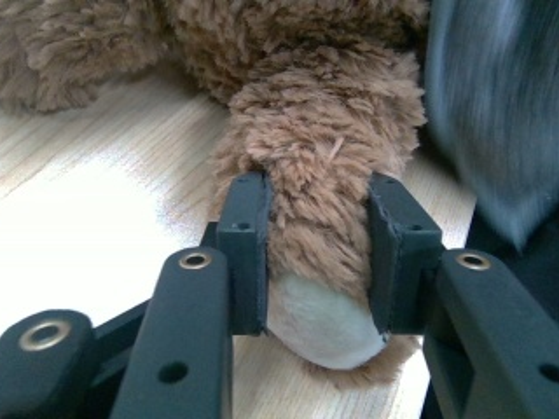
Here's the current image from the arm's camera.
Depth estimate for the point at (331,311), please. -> 3.6 inches
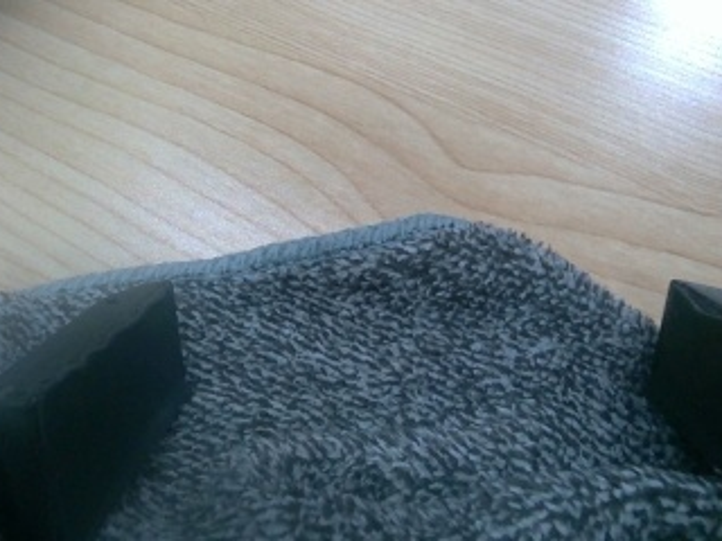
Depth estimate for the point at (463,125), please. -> 5.0 inches
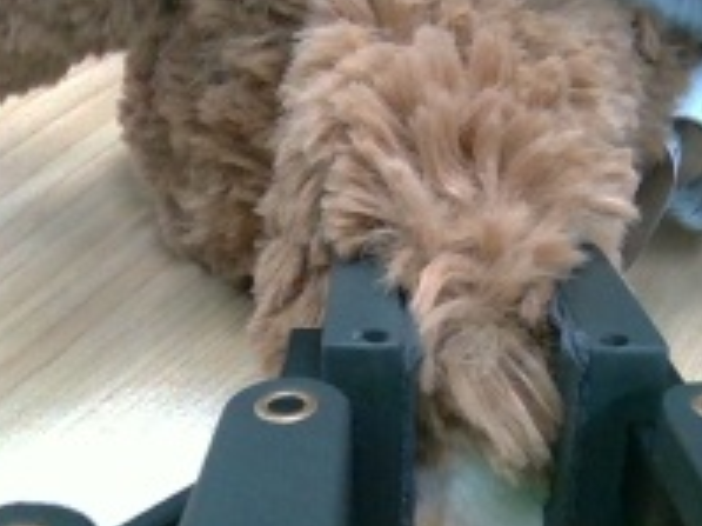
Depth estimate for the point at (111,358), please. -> 6.8 inches
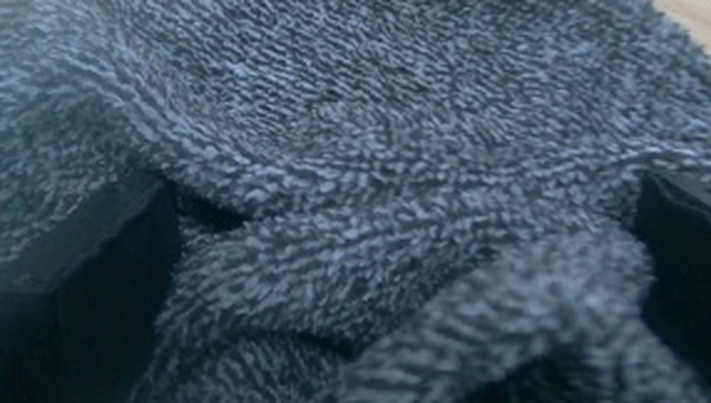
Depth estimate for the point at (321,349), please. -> 3.4 inches
